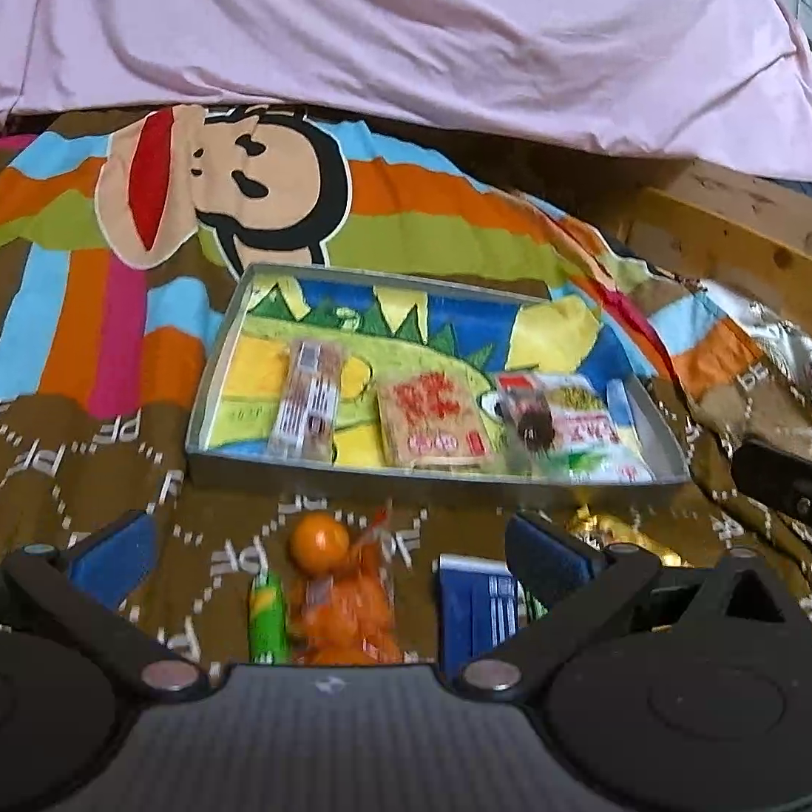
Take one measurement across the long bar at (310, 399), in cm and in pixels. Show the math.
Real size ≈ 4.0 cm
Opposite edges: (281, 395), (339, 404)
Size in pixels = √((339 − 281)² + (404 − 395)²) = 59 px
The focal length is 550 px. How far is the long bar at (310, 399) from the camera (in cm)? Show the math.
Distance = focal length × real size ÷ size in pixels = 550 × 4.0 ÷ 59 = 37.3 cm
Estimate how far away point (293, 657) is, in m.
0.222
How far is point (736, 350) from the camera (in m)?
0.449
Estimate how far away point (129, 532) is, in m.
0.117
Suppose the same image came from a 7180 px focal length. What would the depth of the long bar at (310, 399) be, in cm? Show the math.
Distance = focal length × real size ÷ size in pixels = 7180 × 4.0 ÷ 59 = 486.8 cm
